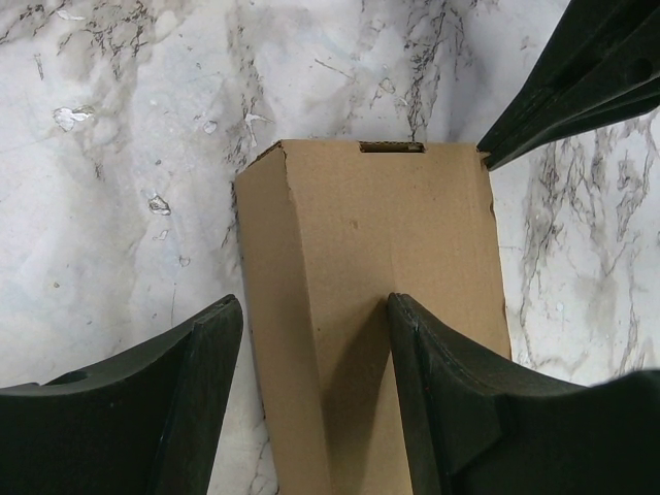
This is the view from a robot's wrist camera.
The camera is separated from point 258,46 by 18.9 cm.
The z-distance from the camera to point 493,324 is 17.1 cm.
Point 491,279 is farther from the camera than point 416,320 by 5.9 cm.
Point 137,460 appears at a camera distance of 6.9 cm.
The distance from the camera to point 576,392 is 4.1 cm.
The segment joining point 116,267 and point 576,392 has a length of 16.1 cm.
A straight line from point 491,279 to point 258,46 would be 15.1 cm long.
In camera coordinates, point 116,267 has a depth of 15.8 cm.
